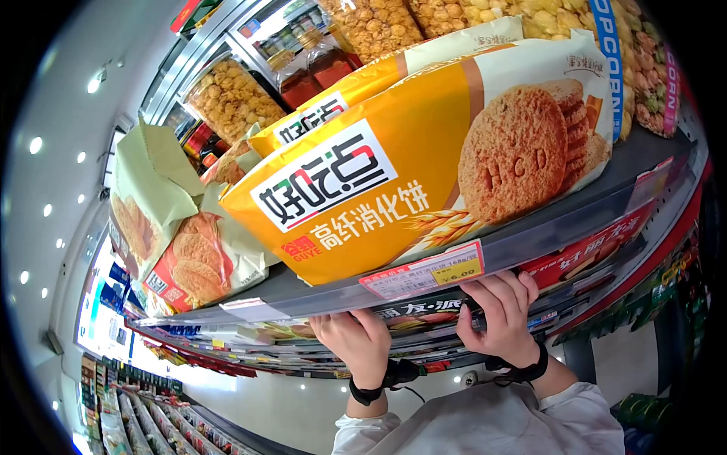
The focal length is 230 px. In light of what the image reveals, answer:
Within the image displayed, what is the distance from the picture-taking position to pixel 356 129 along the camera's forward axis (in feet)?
0.26

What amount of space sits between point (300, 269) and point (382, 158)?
0.283 feet

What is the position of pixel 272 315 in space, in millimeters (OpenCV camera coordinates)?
(-84, 77, 197)

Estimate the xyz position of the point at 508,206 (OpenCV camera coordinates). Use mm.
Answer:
(74, -13, 101)

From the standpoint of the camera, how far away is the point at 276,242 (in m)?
0.12

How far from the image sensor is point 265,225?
0.365ft

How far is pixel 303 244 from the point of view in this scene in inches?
4.68

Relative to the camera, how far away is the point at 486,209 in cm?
10.2

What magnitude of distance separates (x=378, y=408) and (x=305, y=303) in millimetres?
288

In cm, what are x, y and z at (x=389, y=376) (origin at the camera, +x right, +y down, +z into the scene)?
(3.8, 20.1, 27.9)

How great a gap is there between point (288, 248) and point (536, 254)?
5.83 inches

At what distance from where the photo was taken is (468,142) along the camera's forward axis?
80mm

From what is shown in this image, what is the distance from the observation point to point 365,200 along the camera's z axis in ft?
0.33

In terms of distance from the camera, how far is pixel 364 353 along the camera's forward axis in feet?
0.75

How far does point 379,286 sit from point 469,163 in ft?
0.29

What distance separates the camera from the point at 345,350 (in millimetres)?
227

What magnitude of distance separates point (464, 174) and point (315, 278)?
10.4 centimetres
